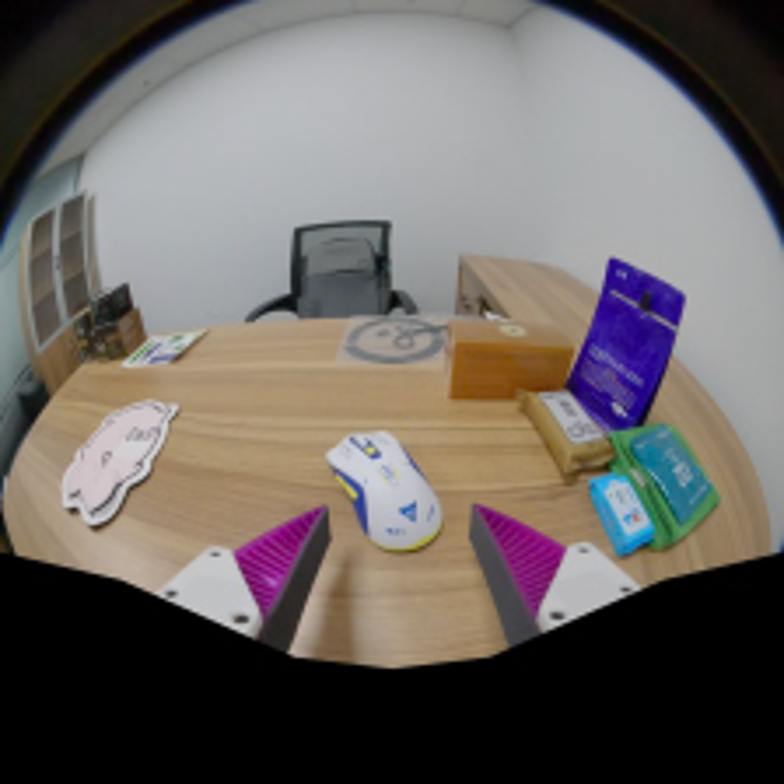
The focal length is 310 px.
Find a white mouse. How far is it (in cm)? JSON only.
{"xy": [393, 502], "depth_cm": 21.4}
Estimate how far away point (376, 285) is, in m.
1.064
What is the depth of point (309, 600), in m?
0.172
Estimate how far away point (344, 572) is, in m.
0.193
